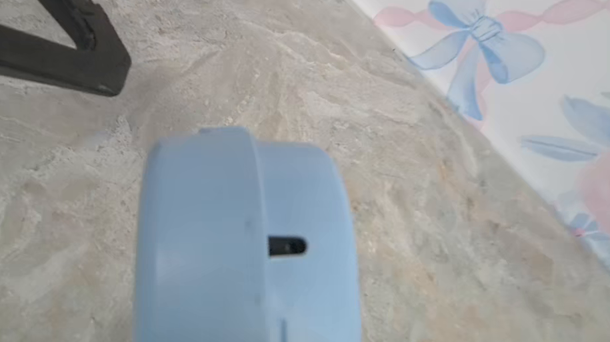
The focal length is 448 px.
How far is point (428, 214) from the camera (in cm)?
44.9
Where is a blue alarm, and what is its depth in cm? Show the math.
Position in the image: (244, 285)
Endpoints: (134, 328), (360, 328)
Apparent size = 360 − 134 = 226 px
True size ≈ 3.8 cm
Depth = focal length × true size / apparent size = 448 × 3.8 / 226 = 7.5 cm
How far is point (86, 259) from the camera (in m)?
0.270
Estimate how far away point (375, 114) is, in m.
0.478
